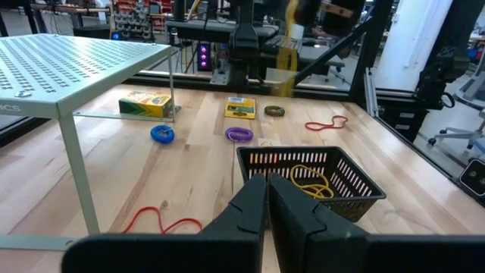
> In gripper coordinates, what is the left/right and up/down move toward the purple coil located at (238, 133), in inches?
You'd move 1.0 in to the left and 4.1 in down.
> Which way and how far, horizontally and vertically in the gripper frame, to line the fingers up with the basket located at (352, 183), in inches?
To line the gripper up with the basket located at (352, 183) in its own frame, it should move 5.1 in to the right and 4.3 in down.
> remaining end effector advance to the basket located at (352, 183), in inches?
7.3 in.
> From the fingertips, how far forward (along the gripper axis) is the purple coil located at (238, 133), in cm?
About 37.0 cm.
